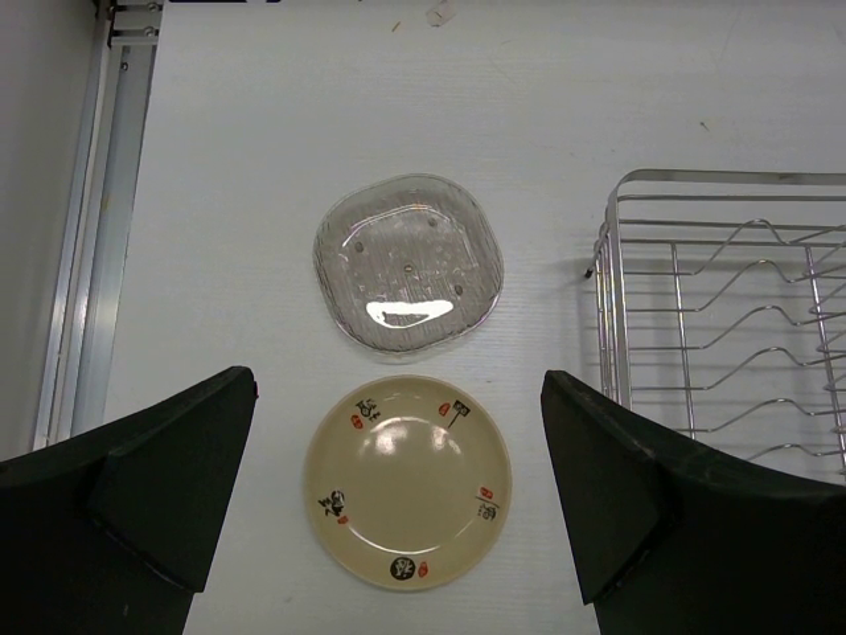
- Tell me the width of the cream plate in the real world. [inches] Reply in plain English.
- The estimated width of the cream plate is 6.1 inches.
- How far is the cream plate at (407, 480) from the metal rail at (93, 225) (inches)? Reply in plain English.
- The 3D distance between the cream plate and the metal rail comes to 14.4 inches.
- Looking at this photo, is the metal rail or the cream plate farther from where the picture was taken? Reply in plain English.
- Of the metal rail and the cream plate, the more remote from the camera is the metal rail.
